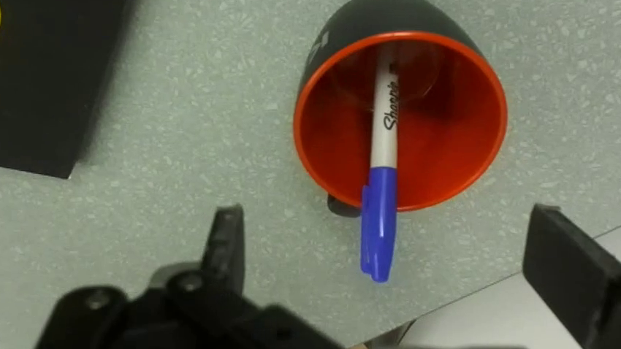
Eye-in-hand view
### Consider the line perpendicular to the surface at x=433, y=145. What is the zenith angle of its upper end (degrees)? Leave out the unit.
85

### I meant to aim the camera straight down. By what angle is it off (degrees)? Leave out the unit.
36

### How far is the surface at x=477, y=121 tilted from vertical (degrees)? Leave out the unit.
5

